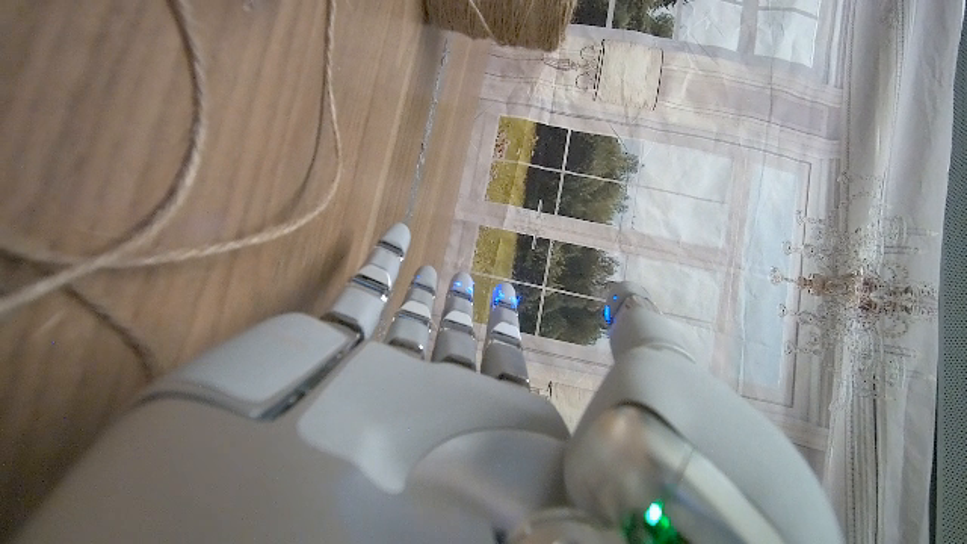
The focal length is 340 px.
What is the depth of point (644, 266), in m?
0.569
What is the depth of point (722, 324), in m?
0.561
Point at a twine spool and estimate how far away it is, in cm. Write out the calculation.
Pixel: (525, 21)
Edge pixels: (435, 25), (567, 25)
Size in pixels = 567 - 435 = 132 px
Actual size: about 9.8 cm
Distance = focal length * actual size / size in pixels = 340 * 9.8 / 132 = 25.2 cm
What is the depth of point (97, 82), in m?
0.069
